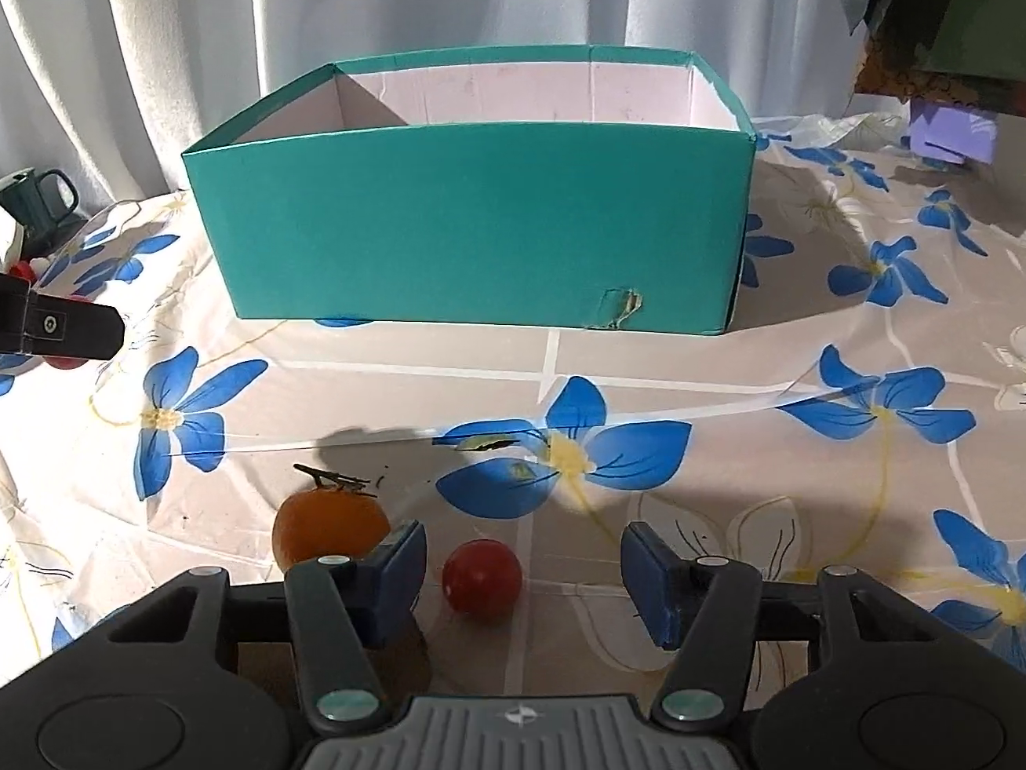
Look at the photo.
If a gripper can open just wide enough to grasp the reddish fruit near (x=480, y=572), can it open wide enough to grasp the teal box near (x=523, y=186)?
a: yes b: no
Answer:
b
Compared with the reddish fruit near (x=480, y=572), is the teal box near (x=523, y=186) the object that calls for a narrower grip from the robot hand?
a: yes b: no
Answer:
b
